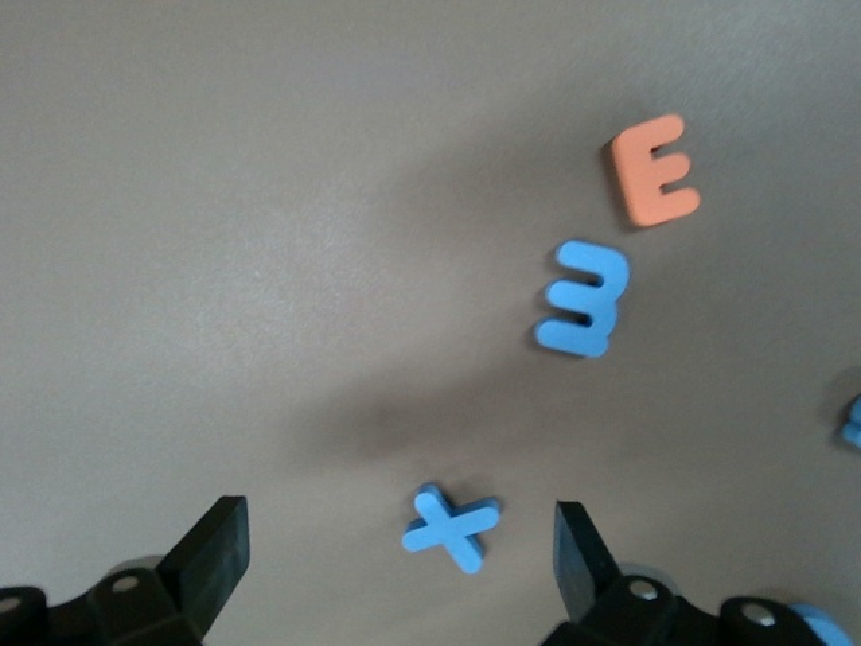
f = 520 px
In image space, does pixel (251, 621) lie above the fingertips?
No.
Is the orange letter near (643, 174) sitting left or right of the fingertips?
Right.
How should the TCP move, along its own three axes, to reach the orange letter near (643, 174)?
7.7cm to the right, 11.1cm up, 1.2cm forward.
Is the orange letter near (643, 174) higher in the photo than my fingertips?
Yes.
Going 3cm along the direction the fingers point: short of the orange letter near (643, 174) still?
No.
